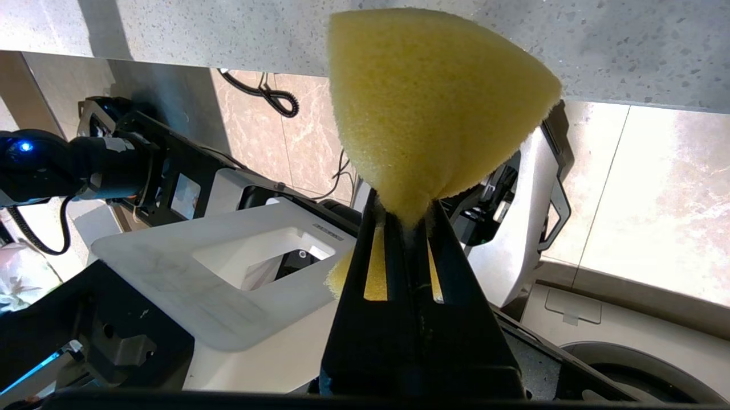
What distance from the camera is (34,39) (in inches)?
21.96

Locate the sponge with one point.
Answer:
(433, 97)

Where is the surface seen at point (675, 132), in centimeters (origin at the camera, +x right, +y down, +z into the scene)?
(75.1, -18.0, 88.6)

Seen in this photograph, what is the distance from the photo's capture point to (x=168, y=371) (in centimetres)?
19.5

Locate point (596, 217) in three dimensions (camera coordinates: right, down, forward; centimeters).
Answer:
(67.1, 3.2, 107.0)

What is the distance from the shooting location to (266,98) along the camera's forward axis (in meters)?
1.533

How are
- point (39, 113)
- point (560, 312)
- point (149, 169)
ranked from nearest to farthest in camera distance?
point (149, 169) → point (560, 312) → point (39, 113)

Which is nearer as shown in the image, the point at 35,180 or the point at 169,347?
the point at 169,347

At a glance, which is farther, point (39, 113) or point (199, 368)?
point (39, 113)

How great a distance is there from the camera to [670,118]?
2.873 ft

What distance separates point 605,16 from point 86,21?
56.7 centimetres

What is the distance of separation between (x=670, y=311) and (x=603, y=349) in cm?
29.2

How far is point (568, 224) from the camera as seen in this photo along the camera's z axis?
1.118 meters

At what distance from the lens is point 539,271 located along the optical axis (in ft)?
4.075

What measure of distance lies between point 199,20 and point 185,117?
178.0cm

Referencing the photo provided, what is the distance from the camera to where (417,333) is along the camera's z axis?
0.077 m

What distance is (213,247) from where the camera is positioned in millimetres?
299

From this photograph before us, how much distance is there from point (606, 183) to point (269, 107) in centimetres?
127.3
